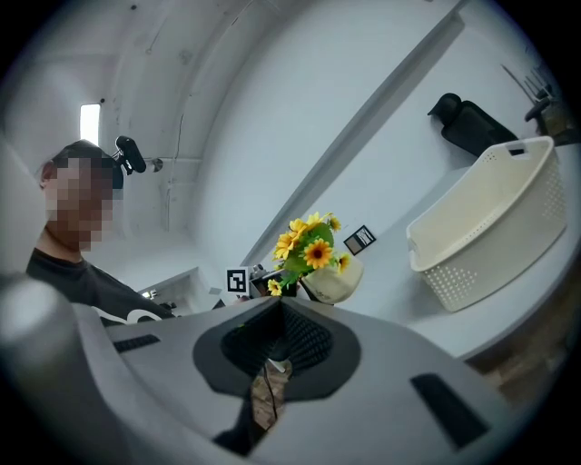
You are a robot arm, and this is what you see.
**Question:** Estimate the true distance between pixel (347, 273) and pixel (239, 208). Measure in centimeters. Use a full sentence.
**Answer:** A string stretched from pixel (347, 273) to pixel (239, 208) would measure 150cm.

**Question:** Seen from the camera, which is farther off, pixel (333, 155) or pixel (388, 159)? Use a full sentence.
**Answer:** Of the pair pixel (333, 155) and pixel (388, 159), the one farther out is pixel (333, 155).

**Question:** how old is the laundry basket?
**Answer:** Can't tell from the photo.

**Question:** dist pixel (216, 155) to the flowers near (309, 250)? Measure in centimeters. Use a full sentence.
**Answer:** Measured point to point, pixel (216, 155) and the flowers near (309, 250) are 193cm apart.

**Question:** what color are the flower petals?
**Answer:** The petals are yellow.

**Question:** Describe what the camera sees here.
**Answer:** A fisheye view over a grey gripper shows a person with a blurred face on the left, a vase of flowers in the middle and a plastic laundry basket on the right.

